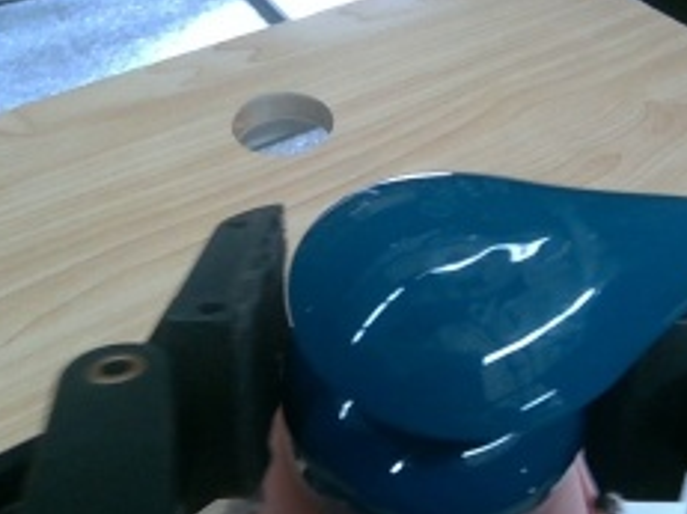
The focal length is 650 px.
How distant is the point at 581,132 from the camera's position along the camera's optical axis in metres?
0.32

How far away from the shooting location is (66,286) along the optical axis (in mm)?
253

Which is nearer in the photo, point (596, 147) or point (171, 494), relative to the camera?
point (171, 494)

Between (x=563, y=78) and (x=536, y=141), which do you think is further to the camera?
(x=563, y=78)

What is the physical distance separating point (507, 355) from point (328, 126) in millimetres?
270

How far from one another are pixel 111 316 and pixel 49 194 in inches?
3.12

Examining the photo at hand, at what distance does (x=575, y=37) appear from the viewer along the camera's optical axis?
37.2 centimetres

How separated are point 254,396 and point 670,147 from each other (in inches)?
11.57

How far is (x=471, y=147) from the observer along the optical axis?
0.31 metres

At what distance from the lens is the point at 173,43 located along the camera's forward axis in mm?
1461

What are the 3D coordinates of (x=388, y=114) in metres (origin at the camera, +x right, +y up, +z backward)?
(0.023, 0.072, -0.325)

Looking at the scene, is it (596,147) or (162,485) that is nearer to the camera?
(162,485)

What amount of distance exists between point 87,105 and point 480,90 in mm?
204

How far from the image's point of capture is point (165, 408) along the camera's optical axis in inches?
2.54

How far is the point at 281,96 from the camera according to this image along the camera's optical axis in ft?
1.10

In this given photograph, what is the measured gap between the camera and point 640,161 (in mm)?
300

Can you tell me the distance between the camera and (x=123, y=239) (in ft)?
0.89

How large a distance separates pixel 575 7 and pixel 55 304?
0.34 metres

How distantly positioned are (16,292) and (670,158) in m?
0.29

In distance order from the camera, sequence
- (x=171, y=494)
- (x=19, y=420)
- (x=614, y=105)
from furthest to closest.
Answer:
(x=614, y=105) > (x=19, y=420) > (x=171, y=494)

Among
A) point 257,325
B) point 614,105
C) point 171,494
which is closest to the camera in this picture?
point 171,494

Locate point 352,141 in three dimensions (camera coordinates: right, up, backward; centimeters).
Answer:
(0.4, 5.6, -31.1)

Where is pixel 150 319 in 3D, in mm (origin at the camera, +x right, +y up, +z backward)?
(-72, -23, -243)
